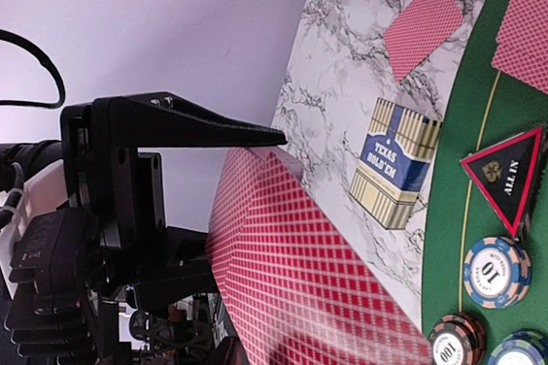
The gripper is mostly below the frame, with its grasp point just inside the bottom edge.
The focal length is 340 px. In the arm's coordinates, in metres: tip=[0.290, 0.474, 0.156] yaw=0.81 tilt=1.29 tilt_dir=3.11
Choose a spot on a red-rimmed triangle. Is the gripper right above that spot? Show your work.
Red-rimmed triangle: pixel (503, 169)
Where the gripper would land: (293, 350)
Error right in the image: about 0.006 m
Error up in the image: about 0.076 m
Image right, in the arm's axes = (cos(yaw), sin(yaw)) = (cos(0.81), sin(0.81)) = (0.689, 0.724)
Image up, in the arm's axes = (-sin(yaw), cos(yaw)) = (-0.724, 0.689)
Move = error right * image right + error up * image up = 0.006 * (0.689, 0.724) + 0.076 * (-0.724, 0.689) = (-0.051, 0.057) m
Goal = tip + move = (0.290, 0.474) + (-0.051, 0.057) = (0.239, 0.531) m
Distance to move = sqrt((-0.051)^2 + 0.057^2) = 0.076 m
Lined up (within 0.02 m)? 0.076 >= 0.02, so no
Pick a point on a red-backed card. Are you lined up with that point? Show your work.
Red-backed card: pixel (431, 17)
Where the gripper would land: (293, 350)
Error right in the image: about -0.018 m (as if seen from straight overhead; perspective puts the point's pixel right of the landing spot)
Error up in the image: about 0.220 m
Image right, in the arm's axes = (cos(yaw), sin(yaw)) = (cos(0.81), sin(0.81)) = (0.689, 0.724)
Image up, in the arm's axes = (-sin(yaw), cos(yaw)) = (-0.724, 0.689)
Move = error right * image right + error up * image up = -0.018 * (0.689, 0.724) + 0.220 * (-0.724, 0.689) = (-0.172, 0.139) m
Goal = tip + move = (0.290, 0.474) + (-0.172, 0.139) = (0.118, 0.613) m
Distance to move = sqrt((-0.172)^2 + 0.139^2) = 0.221 m
Lined up (within 0.02 m)? 0.221 >= 0.02, so no
